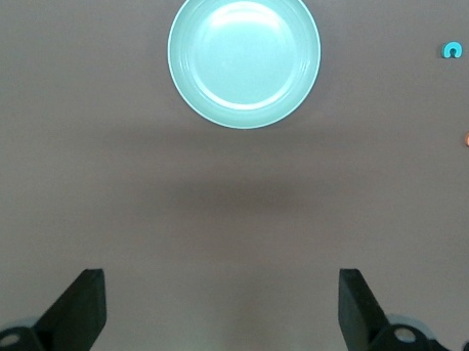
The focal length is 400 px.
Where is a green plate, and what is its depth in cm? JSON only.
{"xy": [243, 43], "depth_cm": 53.0}
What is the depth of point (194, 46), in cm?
52.8
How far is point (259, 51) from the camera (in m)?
0.533
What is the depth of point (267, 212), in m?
0.587
